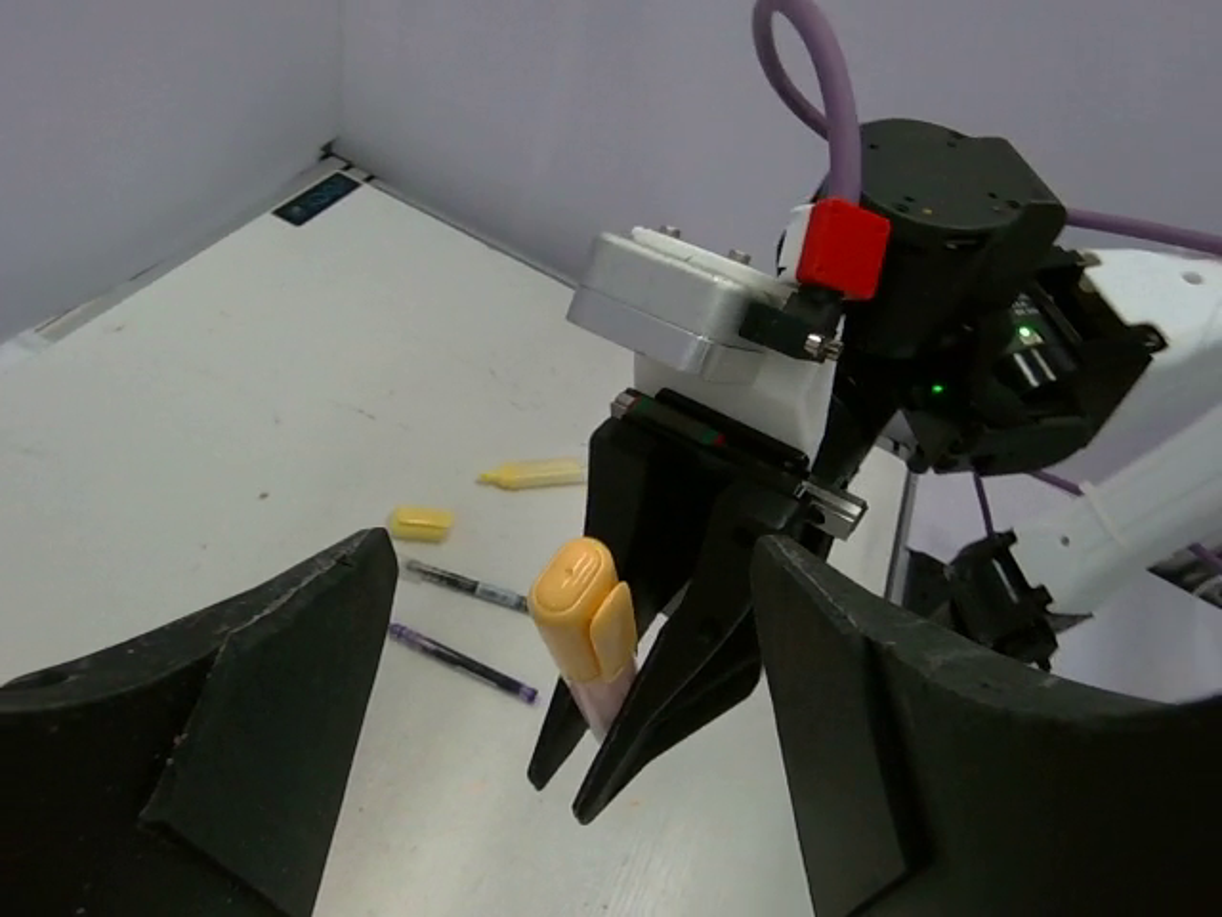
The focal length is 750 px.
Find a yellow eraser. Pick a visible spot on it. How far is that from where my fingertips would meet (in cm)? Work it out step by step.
Where the fingertips would meet: pixel (569, 550), depth ≈ 14.9 cm
Yellow eraser: pixel (413, 524), depth ≈ 56.1 cm
Forward = object depth − fingertip depth = 56.1 − 14.9 = 41.2 cm
Right of the fingertips ≈ -13.2 cm
Down from the fingertips ≈ 2.7 cm
Straight-line distance = √(forward² + right² + down²) = √(41.2² + (-13.2)² + 2.7²) = 43.3 cm
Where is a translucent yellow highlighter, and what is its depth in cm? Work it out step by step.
Pixel: (579, 600)
Opposite edges: (554, 657), (632, 616)
Apparent span = √((632 − 554)² + (657 − 616)²) = 88 px
Real span ≈ 2.1 cm
Depth = focal length × real span ÷ apparent span = 750 × 2.1 ÷ 88 = 17.9 cm
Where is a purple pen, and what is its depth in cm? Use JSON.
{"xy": [434, 648], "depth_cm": 51.6}
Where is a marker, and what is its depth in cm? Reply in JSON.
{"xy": [489, 593], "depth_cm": 55.3}
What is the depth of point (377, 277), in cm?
73.5
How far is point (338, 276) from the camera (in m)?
0.722
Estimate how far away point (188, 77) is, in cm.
63.1
